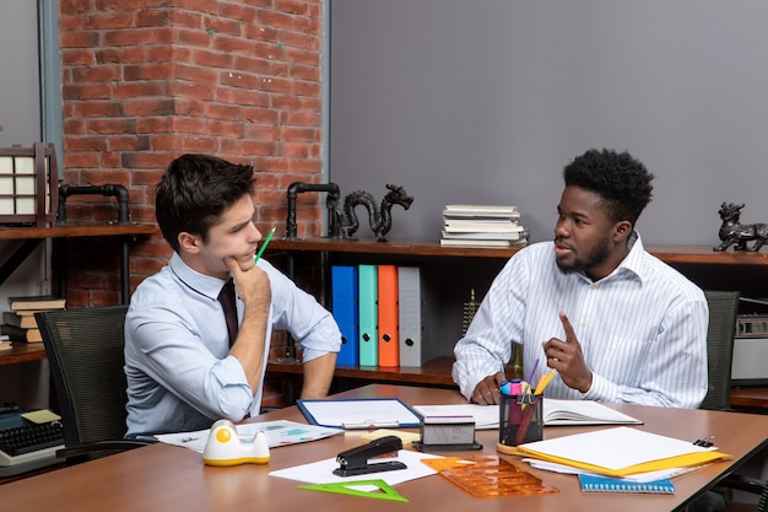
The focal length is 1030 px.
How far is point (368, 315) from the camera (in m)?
3.980
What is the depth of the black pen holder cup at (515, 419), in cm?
204.5
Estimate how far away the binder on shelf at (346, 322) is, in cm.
400.8
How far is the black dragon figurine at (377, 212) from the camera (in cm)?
404.3
